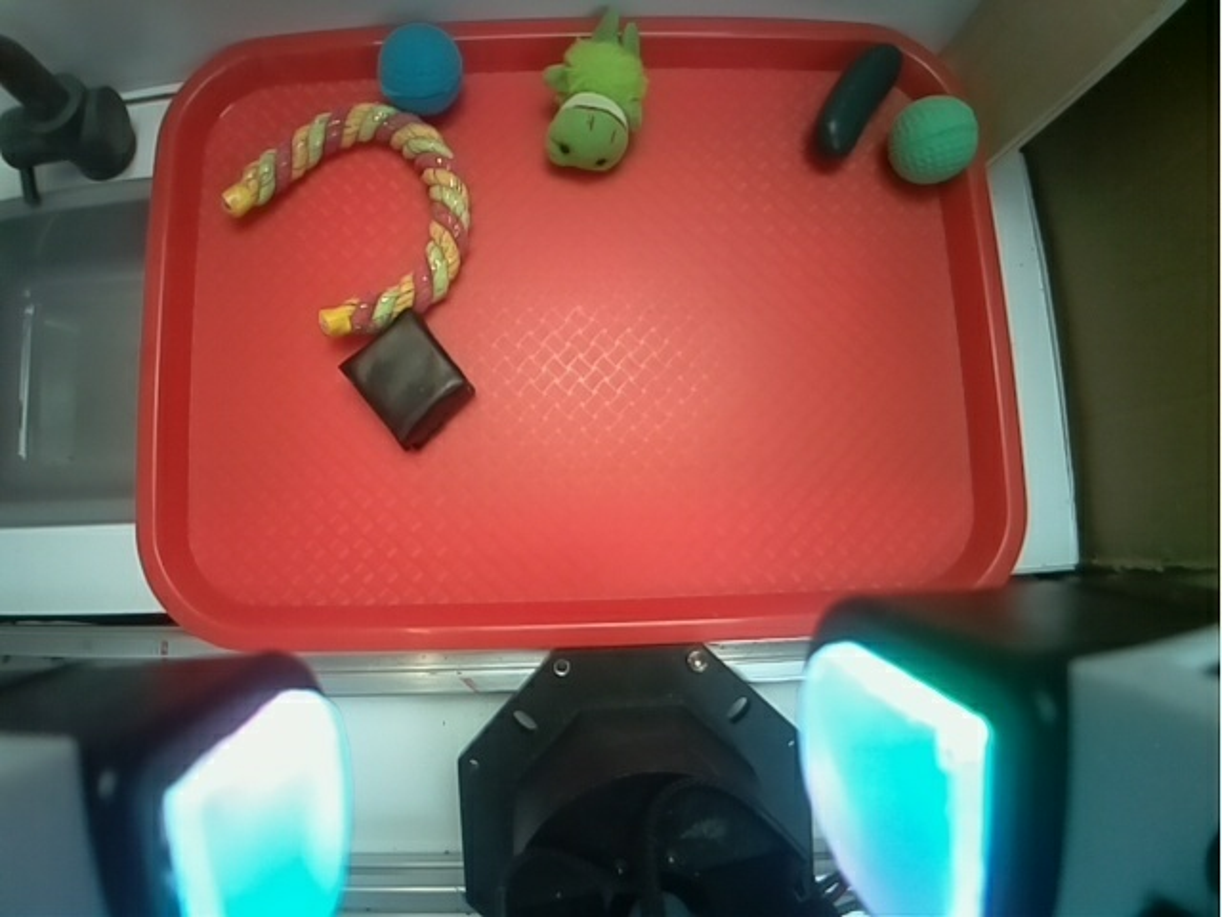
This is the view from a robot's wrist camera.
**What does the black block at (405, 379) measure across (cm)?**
Around 4.2 cm

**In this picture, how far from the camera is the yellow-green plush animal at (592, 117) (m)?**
Around 0.284 m

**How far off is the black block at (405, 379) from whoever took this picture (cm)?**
Around 28.5 cm

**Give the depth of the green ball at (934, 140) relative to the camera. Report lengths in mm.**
Around 283 mm

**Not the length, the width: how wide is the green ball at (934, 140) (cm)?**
Around 4.2 cm

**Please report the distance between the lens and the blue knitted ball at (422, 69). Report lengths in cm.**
Around 28.2 cm

